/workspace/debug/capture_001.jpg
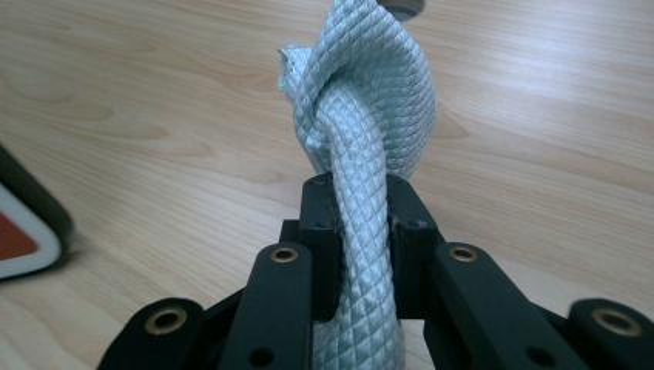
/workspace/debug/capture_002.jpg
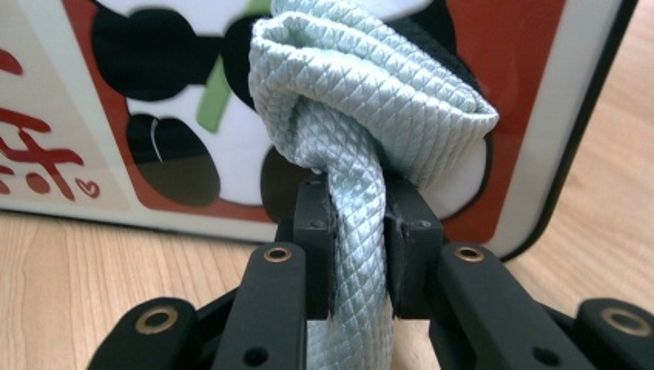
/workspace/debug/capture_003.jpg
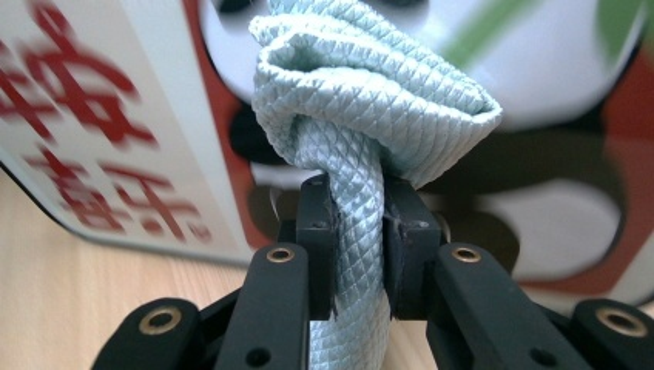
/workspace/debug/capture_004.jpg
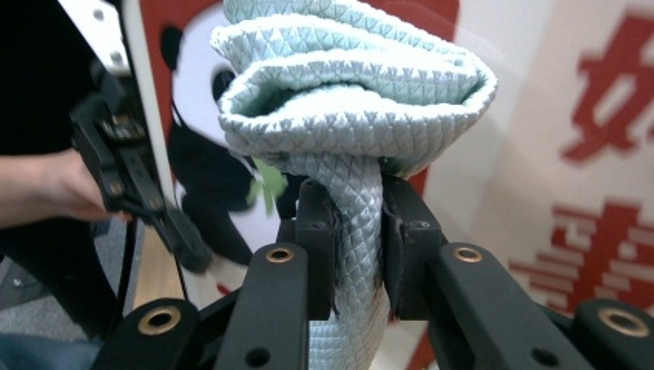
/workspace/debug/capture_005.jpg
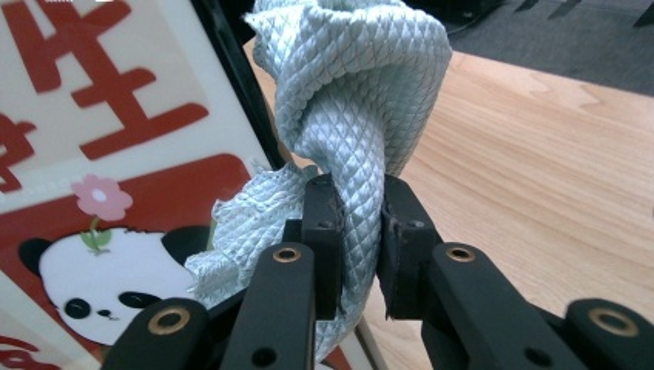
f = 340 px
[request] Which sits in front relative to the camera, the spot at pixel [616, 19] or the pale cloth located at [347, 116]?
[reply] the pale cloth located at [347, 116]
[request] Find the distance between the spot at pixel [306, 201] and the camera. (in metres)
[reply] roughly 0.083 m
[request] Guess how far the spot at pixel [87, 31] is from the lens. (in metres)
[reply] roughly 0.087 m
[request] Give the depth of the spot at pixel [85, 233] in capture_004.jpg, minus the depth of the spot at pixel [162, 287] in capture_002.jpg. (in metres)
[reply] 0.266 m
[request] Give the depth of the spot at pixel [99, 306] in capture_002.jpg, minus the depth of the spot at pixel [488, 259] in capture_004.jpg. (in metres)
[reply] 0.081 m
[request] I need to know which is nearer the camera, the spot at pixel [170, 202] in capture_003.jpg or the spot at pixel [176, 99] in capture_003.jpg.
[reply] the spot at pixel [176, 99] in capture_003.jpg
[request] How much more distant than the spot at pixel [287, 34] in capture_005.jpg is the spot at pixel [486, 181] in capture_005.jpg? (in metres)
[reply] roughly 0.167 m
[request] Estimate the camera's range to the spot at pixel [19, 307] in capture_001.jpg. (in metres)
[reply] roughly 0.158 m
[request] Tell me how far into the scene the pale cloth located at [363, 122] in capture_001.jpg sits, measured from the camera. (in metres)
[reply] roughly 0.089 m
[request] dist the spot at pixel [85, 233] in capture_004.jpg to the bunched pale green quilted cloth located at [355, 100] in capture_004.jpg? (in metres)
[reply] roughly 0.465 m
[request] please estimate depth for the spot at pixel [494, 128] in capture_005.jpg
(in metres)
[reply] roughly 0.280 m
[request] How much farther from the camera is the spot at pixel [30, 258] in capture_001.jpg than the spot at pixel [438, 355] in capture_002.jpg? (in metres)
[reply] 0.086 m
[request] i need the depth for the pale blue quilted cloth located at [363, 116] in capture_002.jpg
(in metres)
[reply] roughly 0.079 m
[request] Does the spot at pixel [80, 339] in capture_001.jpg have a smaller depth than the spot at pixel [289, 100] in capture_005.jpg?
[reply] no
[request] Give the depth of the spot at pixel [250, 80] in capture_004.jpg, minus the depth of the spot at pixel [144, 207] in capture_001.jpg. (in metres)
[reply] -0.105 m
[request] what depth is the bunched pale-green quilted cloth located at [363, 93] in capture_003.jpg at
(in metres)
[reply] roughly 0.073 m
